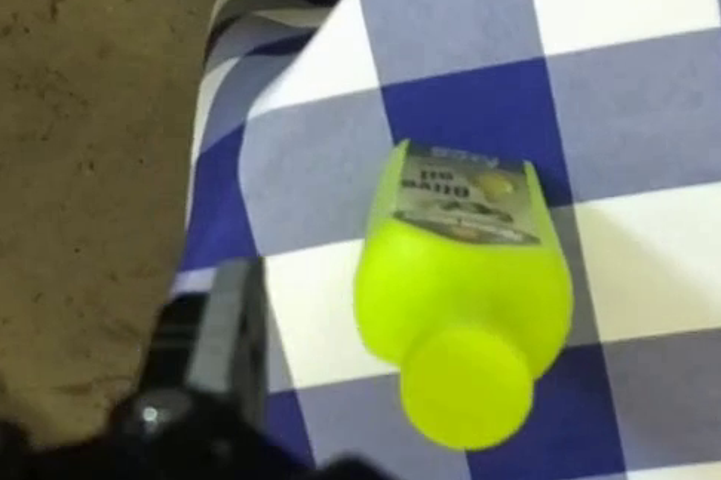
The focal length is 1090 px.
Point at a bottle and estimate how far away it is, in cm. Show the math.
Position in the image: (463, 277)
Edges: (354, 281), (570, 320)
Size in the image = sqrt((570 - 354)**2 + (320 - 281)**2) = 219 px
Actual size ~ 3.9 cm
Distance from the camera = focal length * actual size / size in the image = 1090 * 3.9 / 219 = 19.4 cm
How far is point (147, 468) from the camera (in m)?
0.107
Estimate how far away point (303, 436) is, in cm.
31.4
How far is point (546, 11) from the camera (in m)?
0.273
